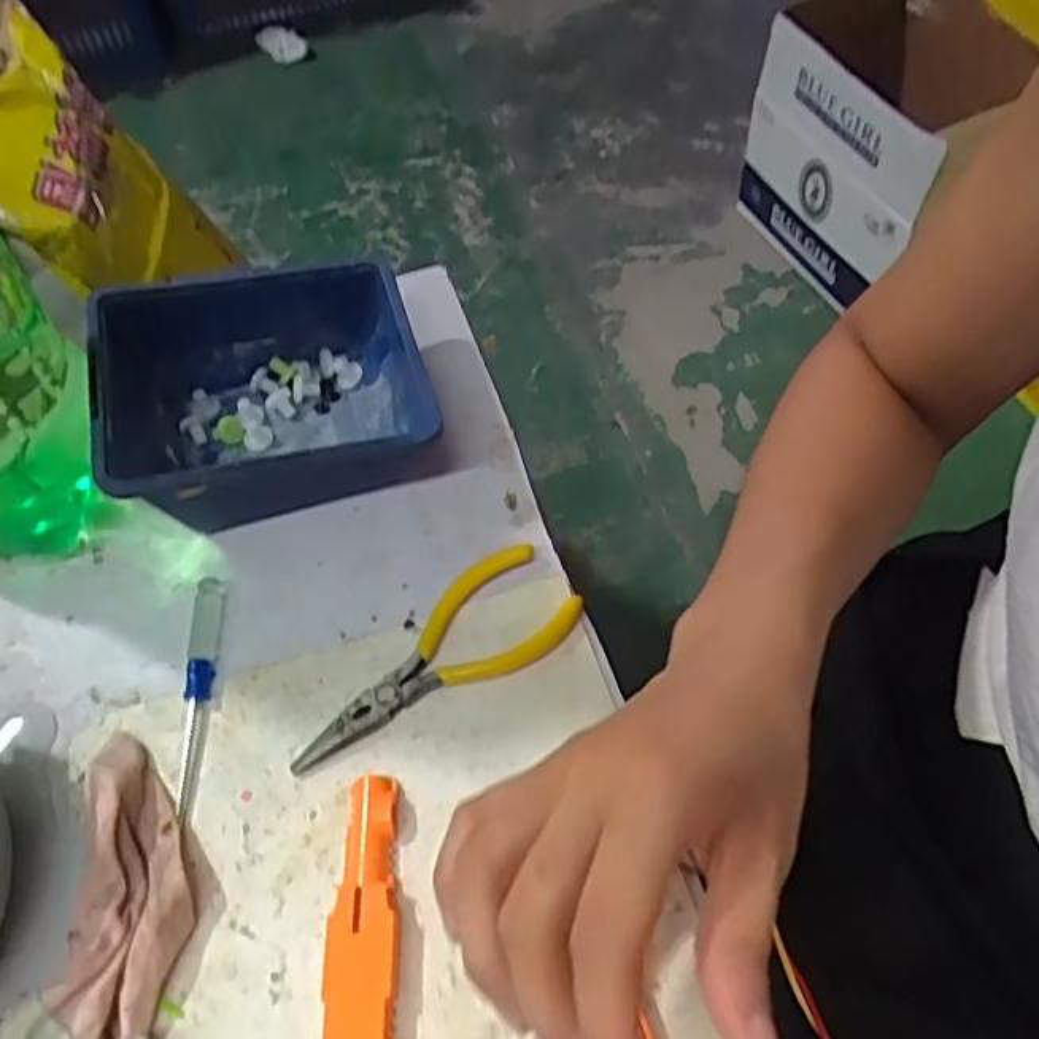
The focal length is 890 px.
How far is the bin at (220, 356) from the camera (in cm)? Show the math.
Opposite edges: (88, 396), (437, 396)
Actual span across the line of sight ≈ 16.3 cm
Span in the image = 437 − 88 = 349 px
Depth = focal length × actual span / span in the image = 890 × 16.3 / 349 = 41.6 cm
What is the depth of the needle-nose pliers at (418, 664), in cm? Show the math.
Opposite edges: (291, 771), (579, 596)
Actual span across the line of sight ≈ 13.7 cm
Span in the image = √((579 − 291)² + (771 − 596)²) = 337 px
Depth = focal length × actual span / span in the image = 890 × 13.7 / 337 = 36.2 cm
